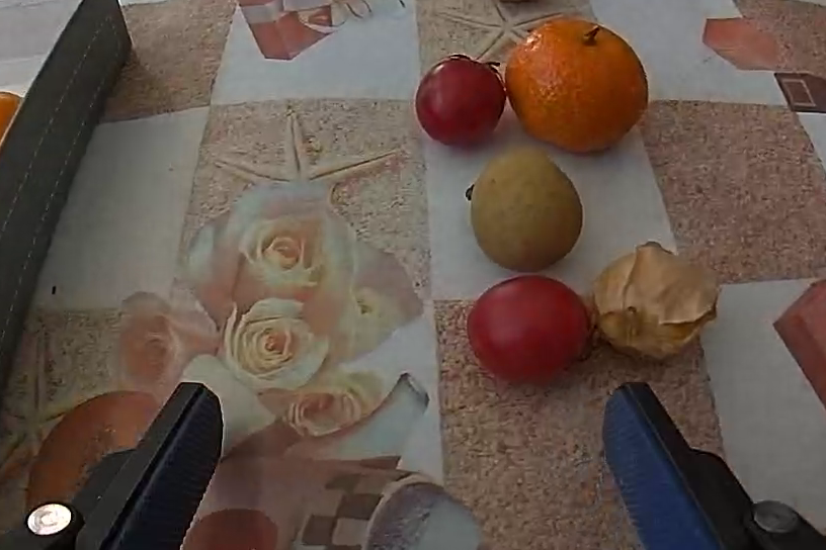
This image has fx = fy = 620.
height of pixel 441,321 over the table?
0.0 centimeters
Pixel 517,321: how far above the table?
1.8 centimeters
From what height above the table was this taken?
12.7 centimeters
